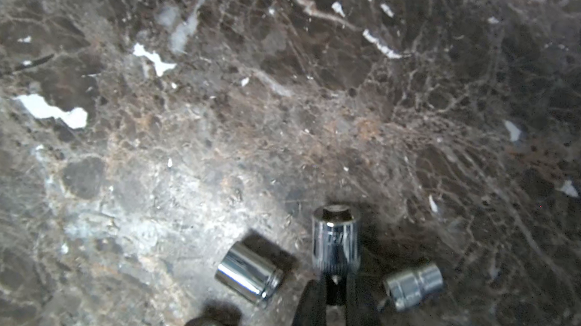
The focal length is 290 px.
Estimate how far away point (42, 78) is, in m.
0.116
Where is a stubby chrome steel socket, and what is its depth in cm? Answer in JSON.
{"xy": [409, 284], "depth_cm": 10.4}
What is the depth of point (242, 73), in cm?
11.4
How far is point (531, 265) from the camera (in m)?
0.108
